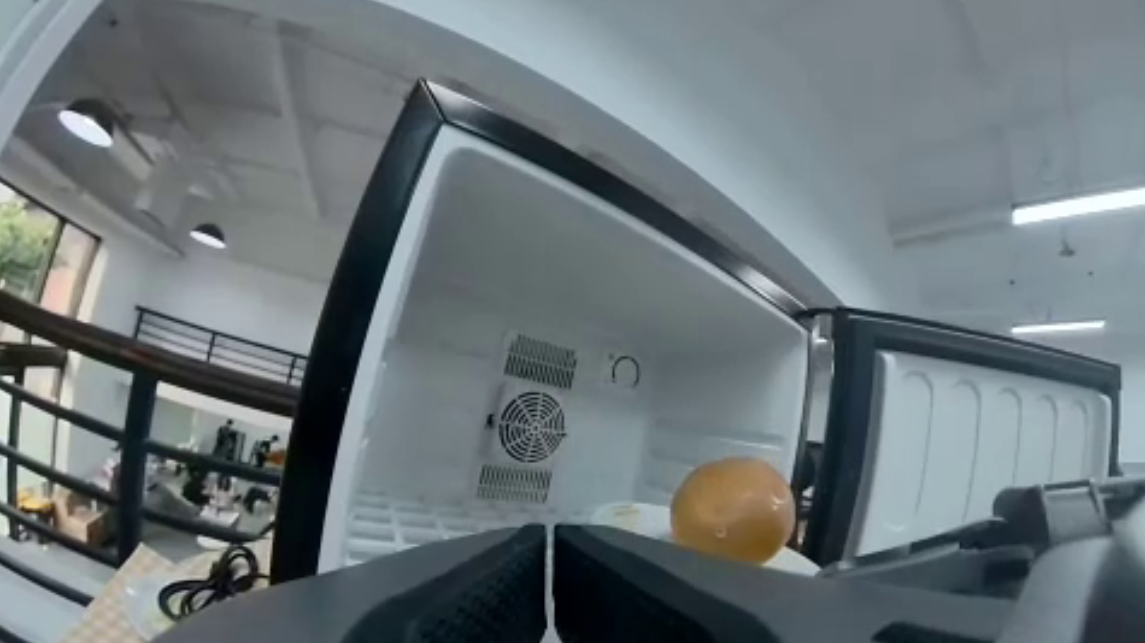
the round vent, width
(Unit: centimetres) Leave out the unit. 8
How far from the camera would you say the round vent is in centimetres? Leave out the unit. 40
